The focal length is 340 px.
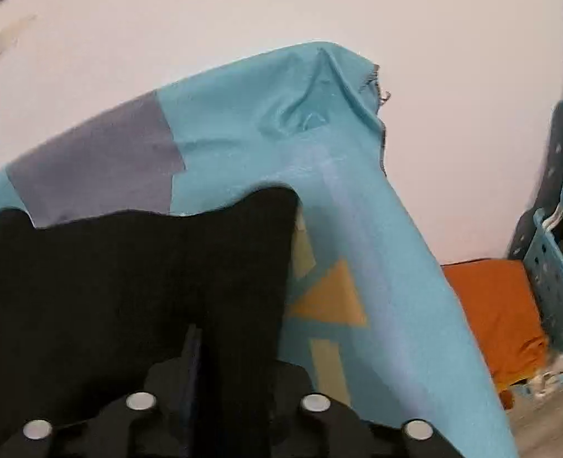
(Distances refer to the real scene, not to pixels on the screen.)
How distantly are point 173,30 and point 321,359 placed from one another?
0.258 meters

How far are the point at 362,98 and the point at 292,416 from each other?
27.0cm

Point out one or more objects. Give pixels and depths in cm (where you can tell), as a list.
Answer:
- orange cloth (494, 311): 49.3 cm
- black garment (57, 311)

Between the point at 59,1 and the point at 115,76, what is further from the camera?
the point at 115,76

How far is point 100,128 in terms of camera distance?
0.262 meters

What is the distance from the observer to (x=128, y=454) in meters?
0.054

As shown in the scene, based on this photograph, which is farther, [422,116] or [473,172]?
[473,172]

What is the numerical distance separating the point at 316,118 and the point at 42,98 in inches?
9.68

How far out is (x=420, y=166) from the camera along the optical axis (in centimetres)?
39.5

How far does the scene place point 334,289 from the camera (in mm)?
141

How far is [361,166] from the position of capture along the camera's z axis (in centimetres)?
19.5

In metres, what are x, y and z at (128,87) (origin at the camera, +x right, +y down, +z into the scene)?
(-0.127, -0.125, 0.255)

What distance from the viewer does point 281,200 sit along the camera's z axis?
164 mm

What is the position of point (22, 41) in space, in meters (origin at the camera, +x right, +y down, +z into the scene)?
(-0.206, -0.167, 0.192)

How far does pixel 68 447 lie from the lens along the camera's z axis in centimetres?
5.5

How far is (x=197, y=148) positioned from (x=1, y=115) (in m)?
0.198

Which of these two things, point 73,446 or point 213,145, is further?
point 213,145

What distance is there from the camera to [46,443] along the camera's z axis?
0.051 meters
